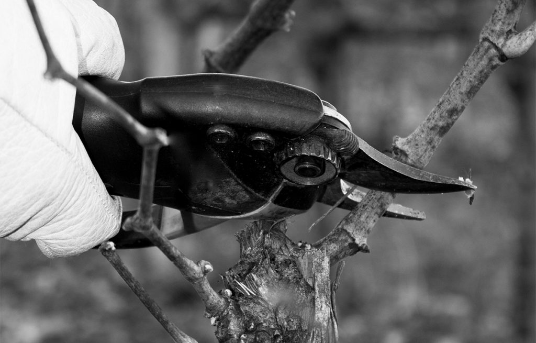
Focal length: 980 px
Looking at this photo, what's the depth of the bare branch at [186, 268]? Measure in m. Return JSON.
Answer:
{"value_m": 0.39}
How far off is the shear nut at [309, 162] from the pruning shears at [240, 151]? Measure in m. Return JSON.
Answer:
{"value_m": 0.03}
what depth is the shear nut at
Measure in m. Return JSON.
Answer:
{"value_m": 0.40}
